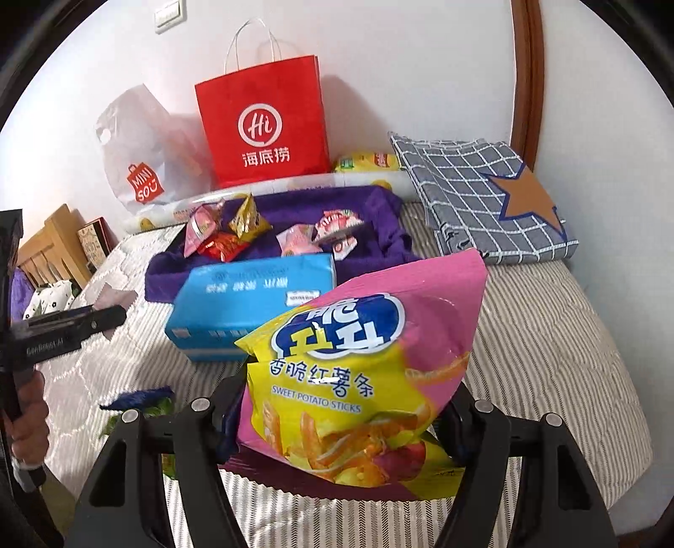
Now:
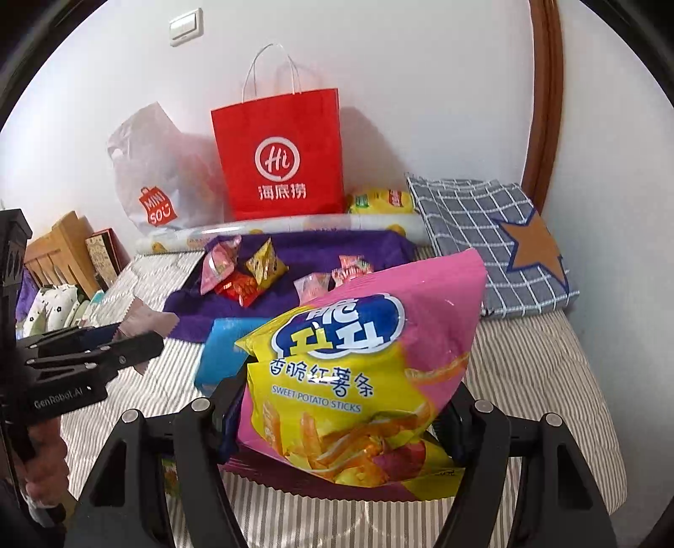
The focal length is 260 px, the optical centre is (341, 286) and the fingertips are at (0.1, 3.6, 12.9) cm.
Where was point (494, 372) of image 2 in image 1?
[495, 316]
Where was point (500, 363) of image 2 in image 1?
[500, 307]
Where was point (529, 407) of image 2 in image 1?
[538, 353]
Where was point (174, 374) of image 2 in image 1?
[152, 335]
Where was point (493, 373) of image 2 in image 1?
[494, 317]
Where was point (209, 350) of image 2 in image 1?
[183, 297]
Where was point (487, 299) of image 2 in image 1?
[481, 243]
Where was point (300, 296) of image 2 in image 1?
[282, 247]
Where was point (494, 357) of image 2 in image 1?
[494, 301]
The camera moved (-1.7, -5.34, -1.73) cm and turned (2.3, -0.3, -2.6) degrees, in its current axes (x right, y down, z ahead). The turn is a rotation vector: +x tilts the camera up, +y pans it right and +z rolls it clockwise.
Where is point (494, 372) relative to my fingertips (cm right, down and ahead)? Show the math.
Same point in image 1: (495, 316)
Lens distortion: too large to triangulate
Depth ≈ 26.1 cm
Right of the camera ≈ 18.3 cm
Down from the camera ≈ 10.3 cm
From the fingertips = (right, down, depth) − fingertips = (18.3, 10.3, 26.1) − (0.1, 3.6, 12.9) = (18.2, 6.7, 13.2) cm
Would closing now pinch that exact spot? no
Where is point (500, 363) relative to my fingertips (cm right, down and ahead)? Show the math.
Same point in image 1: (500, 307)
Lens distortion: too large to triangulate
Depth ≈ 26.7 cm
Right of the camera ≈ 19.5 cm
Down from the camera ≈ 9.5 cm
From the fingertips = (right, down, depth) − fingertips = (19.5, 9.5, 26.7) − (0.1, 3.6, 12.9) = (19.4, 5.9, 13.8) cm
Would closing now pinch that exact spot? no
